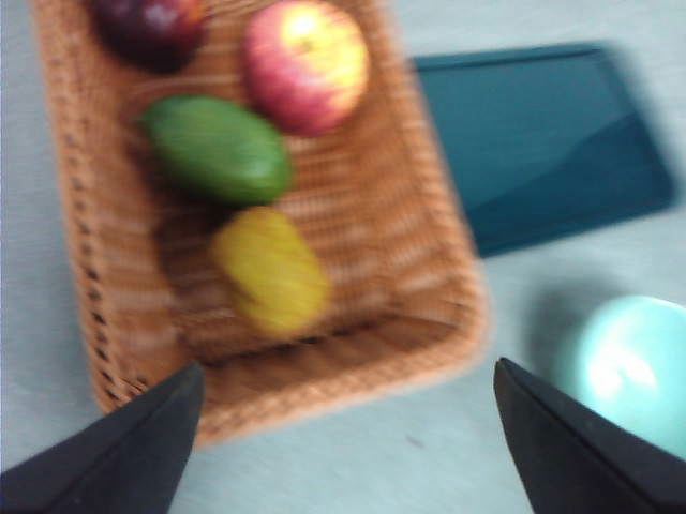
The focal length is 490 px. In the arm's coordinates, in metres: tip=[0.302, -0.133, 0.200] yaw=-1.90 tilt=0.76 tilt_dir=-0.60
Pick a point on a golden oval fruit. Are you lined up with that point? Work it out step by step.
Golden oval fruit: at (270, 271)
Spot straight below the gripper: (294, 407)
Offset right in the picture ≈ -0.015 m
Offset up in the picture ≈ 0.066 m
Picture right, in the arm's axes = (cos(yaw), sin(yaw)) = (cos(-1.90), sin(-1.90)) = (-0.323, -0.946)
Picture up, in the arm's axes = (-sin(yaw), cos(yaw)) = (0.946, -0.323)
Move = offset right × picture right + offset up × picture up = -0.015 × (-0.323, -0.946) + 0.066 × (0.946, -0.323) = (0.067, -0.007) m
Target = tip + move = (0.302, -0.133) + (0.067, -0.007) = (0.369, -0.140) m
Length of the move = √(0.067² + (-0.007)²) = 0.067 m
Lined up (within 0.02 m)? 0.067 ≥ 0.02, so no
